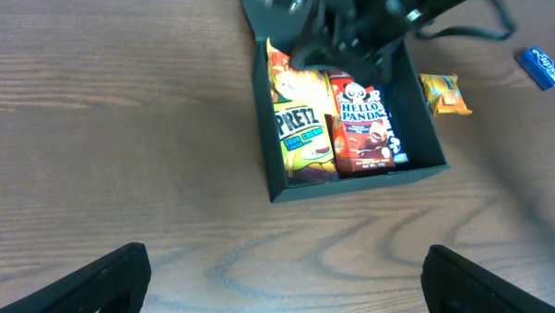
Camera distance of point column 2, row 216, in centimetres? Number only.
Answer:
32.0
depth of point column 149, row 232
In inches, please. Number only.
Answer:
13.3
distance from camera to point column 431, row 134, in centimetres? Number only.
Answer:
36.1
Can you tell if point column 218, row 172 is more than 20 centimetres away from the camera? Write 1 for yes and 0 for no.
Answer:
1
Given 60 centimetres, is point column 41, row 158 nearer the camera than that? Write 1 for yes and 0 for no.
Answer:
1
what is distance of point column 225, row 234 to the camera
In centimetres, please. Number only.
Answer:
35.1
